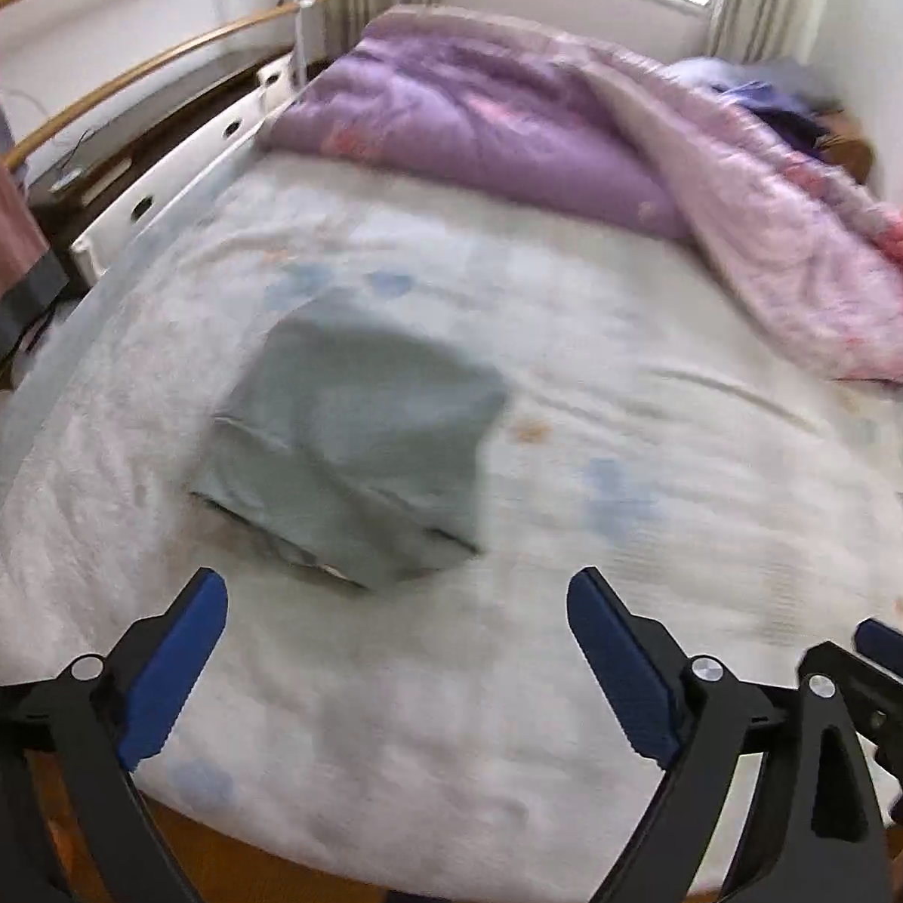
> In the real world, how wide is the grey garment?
237 millimeters
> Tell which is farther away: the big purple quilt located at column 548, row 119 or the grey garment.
the big purple quilt
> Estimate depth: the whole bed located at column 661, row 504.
404 millimeters
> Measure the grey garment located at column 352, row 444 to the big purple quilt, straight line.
725 millimeters
